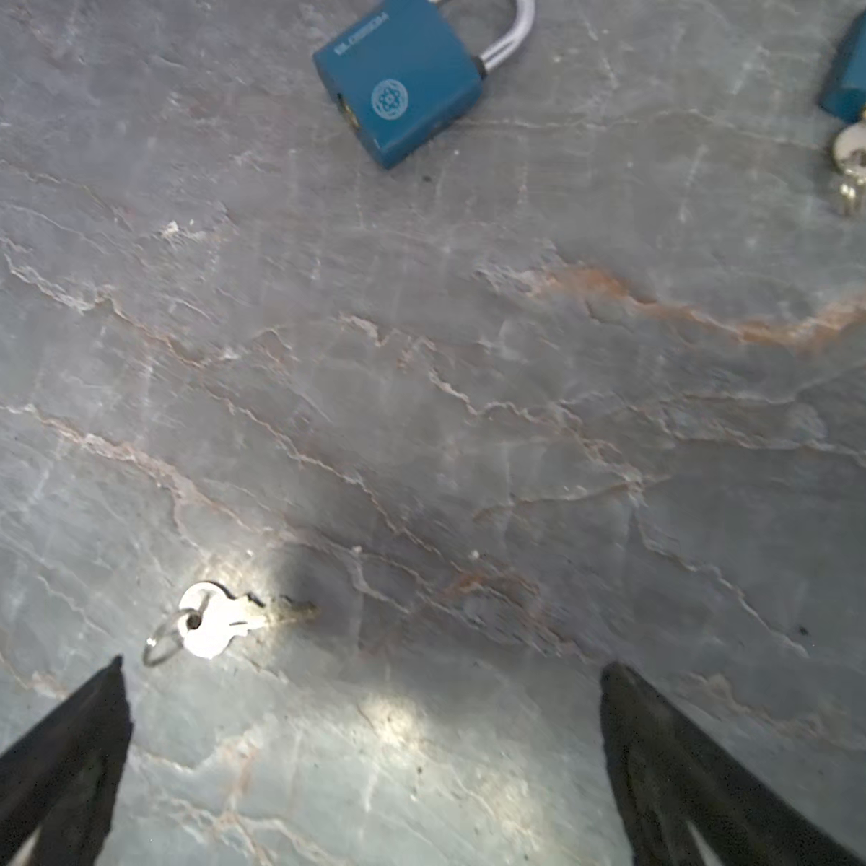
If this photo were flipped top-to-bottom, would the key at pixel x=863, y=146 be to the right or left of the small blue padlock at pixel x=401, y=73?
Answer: right
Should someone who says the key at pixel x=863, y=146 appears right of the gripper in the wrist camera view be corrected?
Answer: no
